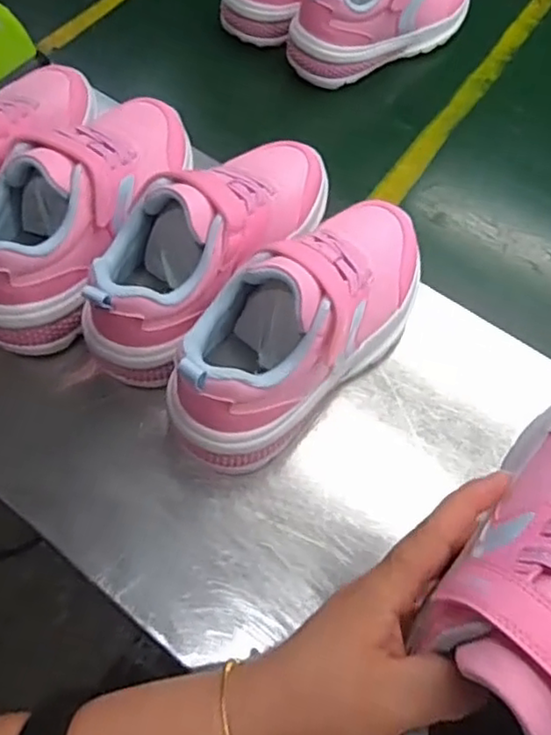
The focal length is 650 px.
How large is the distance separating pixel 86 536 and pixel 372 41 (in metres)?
0.440

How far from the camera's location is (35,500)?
387 mm

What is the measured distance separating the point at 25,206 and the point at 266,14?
0.291 m

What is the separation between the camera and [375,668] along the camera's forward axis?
0.859 ft

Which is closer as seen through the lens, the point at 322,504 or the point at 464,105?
the point at 322,504

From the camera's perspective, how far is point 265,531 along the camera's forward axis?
1.243 feet

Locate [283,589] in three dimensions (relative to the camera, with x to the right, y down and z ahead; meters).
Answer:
(0.005, 0.115, 0.370)

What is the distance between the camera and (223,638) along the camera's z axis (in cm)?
36.0

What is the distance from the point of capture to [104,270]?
1.119ft

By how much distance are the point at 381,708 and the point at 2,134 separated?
36.1 centimetres

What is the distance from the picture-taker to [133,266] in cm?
39.8

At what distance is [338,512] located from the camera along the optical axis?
38.0cm

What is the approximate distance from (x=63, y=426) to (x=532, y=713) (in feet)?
0.922

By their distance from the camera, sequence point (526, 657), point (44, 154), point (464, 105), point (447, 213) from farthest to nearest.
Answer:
point (464, 105) → point (447, 213) → point (44, 154) → point (526, 657)

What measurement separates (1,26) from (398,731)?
19.69 inches

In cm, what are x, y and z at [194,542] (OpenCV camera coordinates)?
(-4.4, 9.2, 37.7)

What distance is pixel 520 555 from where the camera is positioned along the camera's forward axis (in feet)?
0.832

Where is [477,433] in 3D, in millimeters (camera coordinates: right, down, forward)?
(122, 37, 398)

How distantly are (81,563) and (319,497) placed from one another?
0.133 m

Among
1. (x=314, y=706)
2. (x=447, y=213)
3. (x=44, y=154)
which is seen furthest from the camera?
(x=447, y=213)

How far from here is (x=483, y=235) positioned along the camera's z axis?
1.571 feet

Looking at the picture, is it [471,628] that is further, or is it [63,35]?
[63,35]

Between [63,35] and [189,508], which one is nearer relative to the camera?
[189,508]
